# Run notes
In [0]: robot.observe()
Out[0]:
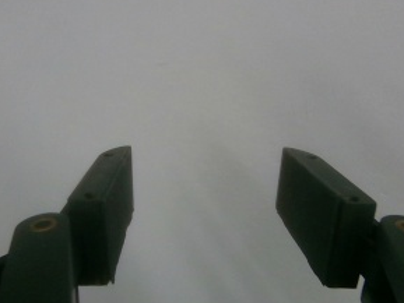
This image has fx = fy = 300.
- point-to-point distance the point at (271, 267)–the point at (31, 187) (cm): 14.7
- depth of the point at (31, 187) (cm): 17.8
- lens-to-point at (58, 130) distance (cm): 18.9
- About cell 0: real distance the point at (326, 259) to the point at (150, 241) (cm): 11.2
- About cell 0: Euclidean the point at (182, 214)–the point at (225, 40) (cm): 12.1
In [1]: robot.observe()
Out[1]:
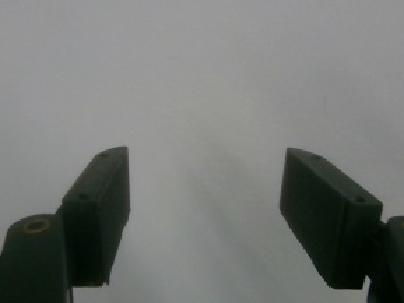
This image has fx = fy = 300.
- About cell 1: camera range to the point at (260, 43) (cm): 19.7
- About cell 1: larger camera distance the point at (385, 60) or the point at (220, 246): point at (385, 60)
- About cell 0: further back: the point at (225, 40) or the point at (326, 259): point at (225, 40)
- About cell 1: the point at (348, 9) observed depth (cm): 20.4
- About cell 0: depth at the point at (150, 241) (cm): 17.0
